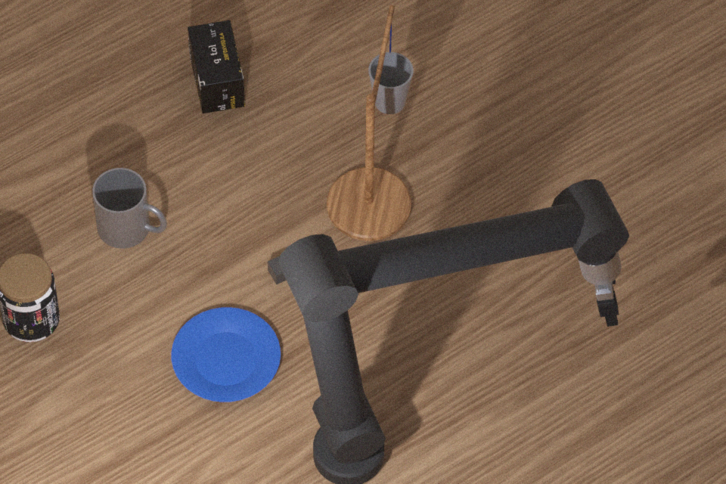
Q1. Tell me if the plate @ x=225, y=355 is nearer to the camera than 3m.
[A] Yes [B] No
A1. [B] No

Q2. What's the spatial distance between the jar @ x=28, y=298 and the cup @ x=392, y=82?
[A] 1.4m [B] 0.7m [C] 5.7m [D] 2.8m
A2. [B] 0.7m

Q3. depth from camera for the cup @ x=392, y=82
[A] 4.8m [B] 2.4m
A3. [A] 4.8m

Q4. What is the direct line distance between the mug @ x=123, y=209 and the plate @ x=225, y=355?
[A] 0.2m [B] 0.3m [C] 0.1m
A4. [B] 0.3m

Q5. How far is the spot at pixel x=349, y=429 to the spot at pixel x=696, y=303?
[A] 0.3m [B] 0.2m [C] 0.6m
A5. [C] 0.6m

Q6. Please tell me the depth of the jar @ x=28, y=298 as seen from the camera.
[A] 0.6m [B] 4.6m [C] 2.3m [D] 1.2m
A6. [B] 4.6m

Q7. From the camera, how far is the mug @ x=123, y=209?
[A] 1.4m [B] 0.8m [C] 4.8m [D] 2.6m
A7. [C] 4.8m

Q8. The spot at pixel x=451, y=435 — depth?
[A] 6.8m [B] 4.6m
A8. [B] 4.6m

